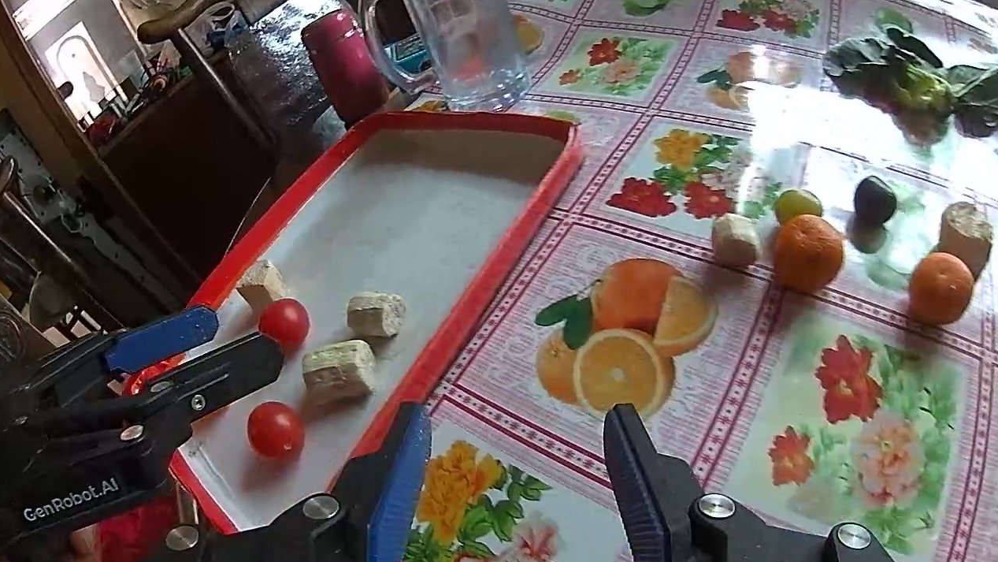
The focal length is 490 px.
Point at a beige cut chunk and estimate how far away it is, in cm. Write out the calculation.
Location: (336, 371)
Edges: (335, 344), (344, 398)
Span in pixels = sqrt((344 - 335)^2 + (398 - 344)^2) = 55 px
True span ≈ 2.7 cm
Depth = focal length * true span / span in pixels = 490 * 2.7 / 55 = 24.1 cm
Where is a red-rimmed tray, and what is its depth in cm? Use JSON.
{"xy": [424, 207], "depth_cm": 32.3}
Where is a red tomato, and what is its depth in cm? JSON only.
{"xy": [275, 431], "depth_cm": 20.6}
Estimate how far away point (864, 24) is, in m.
0.30
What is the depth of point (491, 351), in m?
0.24
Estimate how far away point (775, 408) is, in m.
0.18
